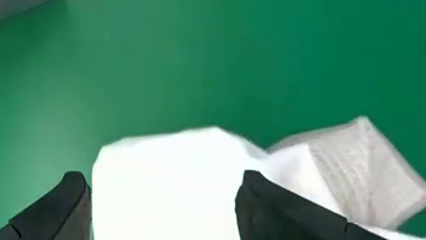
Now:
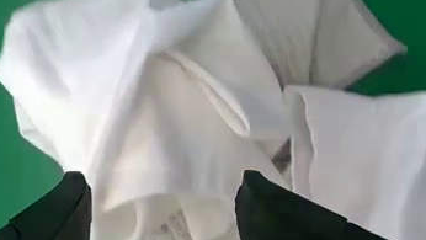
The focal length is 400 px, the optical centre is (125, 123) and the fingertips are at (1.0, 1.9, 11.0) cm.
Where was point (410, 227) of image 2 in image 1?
out of view
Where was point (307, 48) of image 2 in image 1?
[365, 192]
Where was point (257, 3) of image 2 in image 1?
[317, 150]
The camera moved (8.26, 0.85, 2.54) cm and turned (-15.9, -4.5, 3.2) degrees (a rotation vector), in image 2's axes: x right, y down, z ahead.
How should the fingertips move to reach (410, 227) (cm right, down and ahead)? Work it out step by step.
Same point in image 1: out of view, so can't triangulate
Depth: about 19.3 cm
Right of the camera: about 13.9 cm
Down from the camera: about 5.1 cm
From the fingertips = (right, down, depth) - fingertips = (13.9, 5.1, 19.3) - (1.0, 1.9, 11.0) = (12.9, 3.2, 8.3) cm
Between the fingers? no
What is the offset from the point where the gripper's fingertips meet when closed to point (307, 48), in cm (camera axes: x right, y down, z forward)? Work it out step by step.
Same point in image 1: (365, 192)
Lens distortion: small
Without the rotation = (365, 192) rotated by (15.9, 4.5, -3.2) degrees = (409, 66)
Shift in x = 409 - 307 = 102 px
Pixels from centre = 409 - 125 = 284 px
Depth = (focal length * move right - pixels from centre * move ahead) / shift = (400 * 8.26 - 284 * 2.54) / 102 = (3304 - 721.36) / 102 = 2582.64 / 102 = 25.3 cm
Right of the camera = (x - centre x) * depth / focal length = (307 - 125) * 25.3 / 400 = 11.5 cm
Down from the camera = (y - centre y) * depth / focal length = (48 - 123) * 25.3 / 400 = -4.7 cm
From the fingertips = (right, down, depth) - fingertips = (11.5, -4.7, 25.3) - (1.0, 1.9, 11.0) = (10.5, -6.6, 14.3) cm
Between the fingers? no
